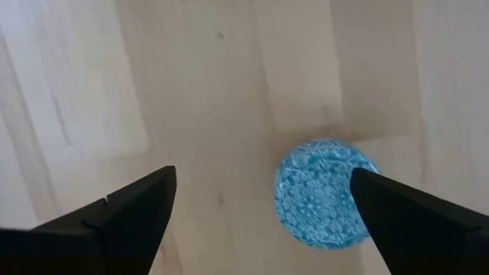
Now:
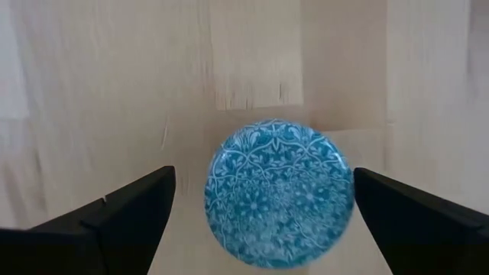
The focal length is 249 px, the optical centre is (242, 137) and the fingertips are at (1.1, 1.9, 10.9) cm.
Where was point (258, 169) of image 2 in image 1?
[311, 180]
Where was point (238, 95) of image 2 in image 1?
[291, 118]
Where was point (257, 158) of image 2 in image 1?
[309, 173]
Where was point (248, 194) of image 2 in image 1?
[305, 198]
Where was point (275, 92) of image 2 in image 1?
[320, 113]
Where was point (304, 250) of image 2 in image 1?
[350, 236]
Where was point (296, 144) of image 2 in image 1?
[337, 162]
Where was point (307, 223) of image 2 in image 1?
[351, 217]
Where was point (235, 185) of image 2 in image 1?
[296, 192]
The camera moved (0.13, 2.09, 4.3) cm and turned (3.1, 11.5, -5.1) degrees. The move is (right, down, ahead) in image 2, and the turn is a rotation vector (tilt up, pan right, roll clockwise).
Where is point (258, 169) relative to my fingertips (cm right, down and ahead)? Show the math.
In image 1: (311, 180)
Lens distortion: small
Corrected for the turn = (311, 180) rotated by (-3.1, -11.5, 5.1) degrees = (255, 196)
Shift in y = 196 - 169 = 27 px
Pixels from centre = 196 - 137 = 59 px
Depth = (focal length × move down - pixels from centre × move ahead) / shift = (249 × 2.09 - 59 × 4.3) / 27 = (520.41 - 253.7) / 27 = 266.71 / 27 = 9.9 cm
Right of the camera = (x - centre x) × depth / focal length = (258 - 242) × 9.9 / 249 = 0.6 cm
Down from the camera = (y - centre y) × depth / focal length = (169 - 137) × 9.9 / 249 = 1.3 cm
Offset = (right, down, depth) - fingertips = (0.6, 1.3, 9.9) - (1.1, 1.9, 10.9) = (-0.5, -0.6, -1.0) cm
Between the fingers? yes
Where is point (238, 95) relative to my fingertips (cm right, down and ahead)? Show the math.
In image 1: (291, 118)
Lens distortion: small
Corrected for the turn = (291, 118) rotated by (-3.1, -11.5, 5.1) degrees = (241, 134)
Shift in y = 134 - 95 = 39 px
Pixels from centre = 134 - 137 = -3 px
Depth = (focal length × move down - pixels from centre × move ahead) / shift = (249 × 2.09 - (-3) × 4.3) / 39 = (520.41 - (-12.9)) / 39 = 533.31 / 39 = 13.7 cm
Right of the camera = (x - centre x) × depth / focal length = (238 - 242) × 13.7 / 249 = -0.2 cm
Down from the camera = (y - centre y) × depth / focal length = (95 - 137) × 13.7 / 249 = -2.3 cm
Offset = (right, down, depth) - fingertips = (-0.2, -2.3, 13.7) - (1.1, 1.9, 10.9) = (-1.3, -4.2, 2.8) cm
Between the fingers? no
